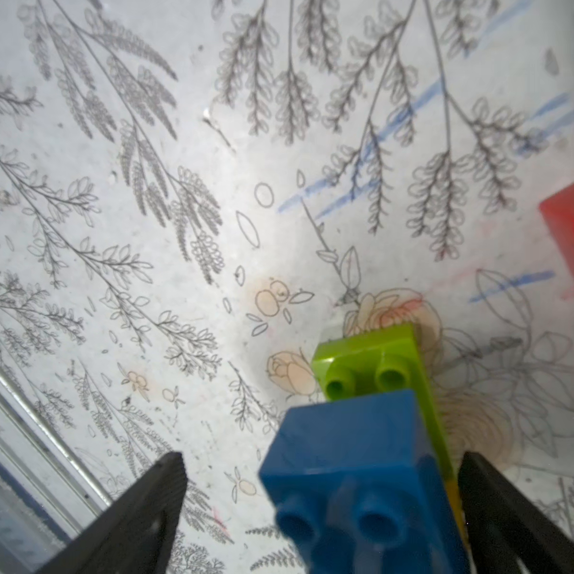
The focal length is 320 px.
State the lateral offset of the lime-green studded plastic brick at x=369, y=363 with respect to the gripper tips. [inches] Return JSON. Count right as positive. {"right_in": 0.5}
How far is the blue plastic brick at x=349, y=475 laterally from where the fingertips are? [inches] Return JSON. Positive means right. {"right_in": 0.2}
how far forward along the gripper's pointing direction is the lime-green studded plastic brick at x=369, y=363 relative to the finger tips
[inches] Return JSON. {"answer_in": 0.4}
